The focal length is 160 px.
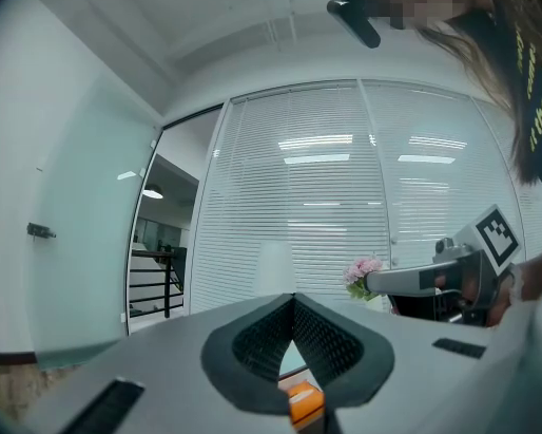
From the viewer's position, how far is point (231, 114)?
1242 mm

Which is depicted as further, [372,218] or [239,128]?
[239,128]

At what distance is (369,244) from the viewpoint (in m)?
0.662

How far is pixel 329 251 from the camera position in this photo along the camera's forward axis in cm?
72.0

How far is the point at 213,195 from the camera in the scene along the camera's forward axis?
1026 mm

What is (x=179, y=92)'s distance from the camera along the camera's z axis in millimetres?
1702

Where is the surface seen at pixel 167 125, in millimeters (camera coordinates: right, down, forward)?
(-1218, -1042, 1557)

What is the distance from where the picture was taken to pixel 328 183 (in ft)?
2.672

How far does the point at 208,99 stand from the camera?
1357mm

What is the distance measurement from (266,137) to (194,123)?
1.177 meters

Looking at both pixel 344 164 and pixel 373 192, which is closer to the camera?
pixel 373 192

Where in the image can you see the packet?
[307,402]

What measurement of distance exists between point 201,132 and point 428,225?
224.6 cm

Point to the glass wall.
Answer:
[376, 203]

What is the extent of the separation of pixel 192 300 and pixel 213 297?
0.167 metres

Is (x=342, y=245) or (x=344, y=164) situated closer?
(x=342, y=245)

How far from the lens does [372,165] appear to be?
752 mm

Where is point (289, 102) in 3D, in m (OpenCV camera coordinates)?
(0.121, -0.887, 1.078)

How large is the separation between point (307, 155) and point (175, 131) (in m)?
1.875
